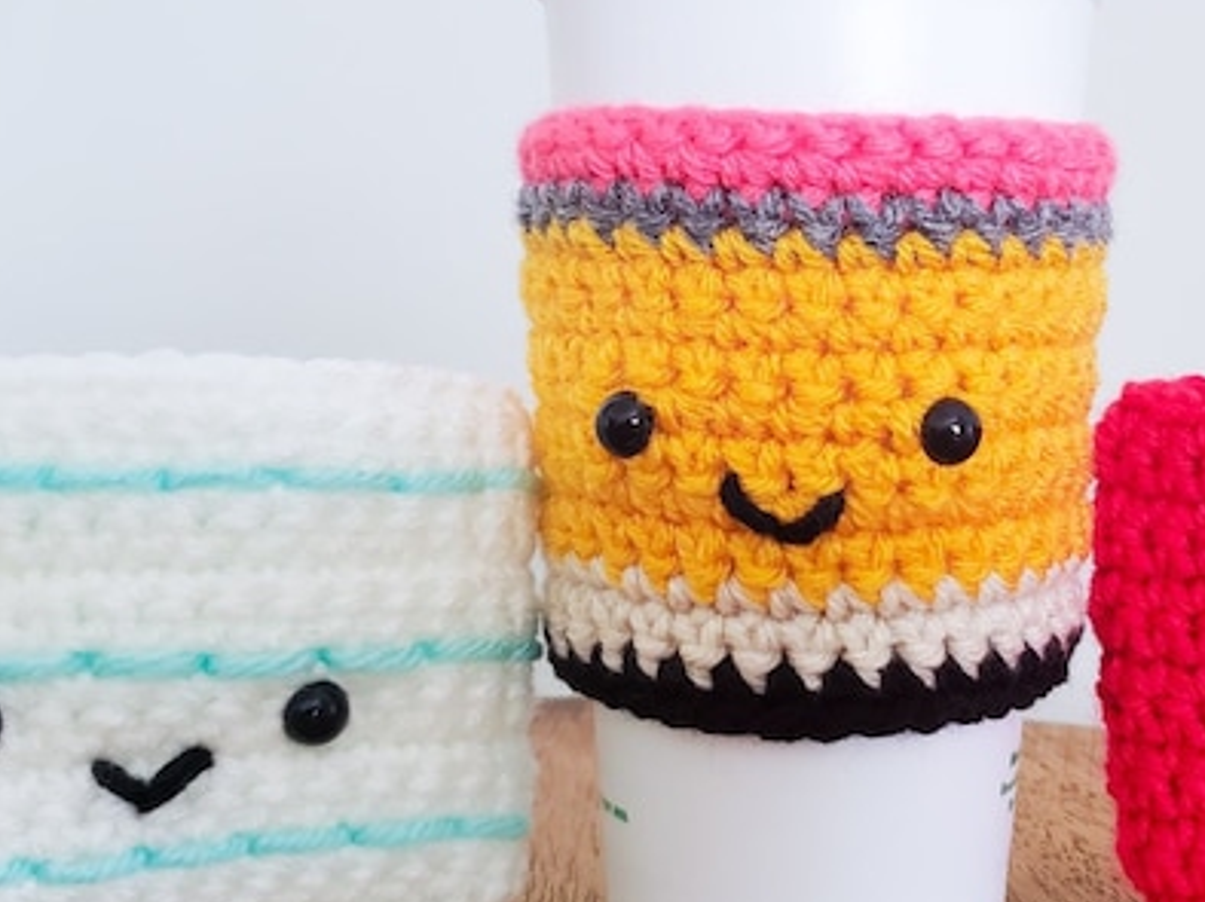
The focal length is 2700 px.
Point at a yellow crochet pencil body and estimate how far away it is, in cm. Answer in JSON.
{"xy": [811, 414], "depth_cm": 38.3}
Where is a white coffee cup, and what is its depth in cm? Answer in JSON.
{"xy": [811, 25], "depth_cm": 38.6}
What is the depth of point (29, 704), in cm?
38.5
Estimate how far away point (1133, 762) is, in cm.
42.0
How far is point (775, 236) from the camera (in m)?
0.38
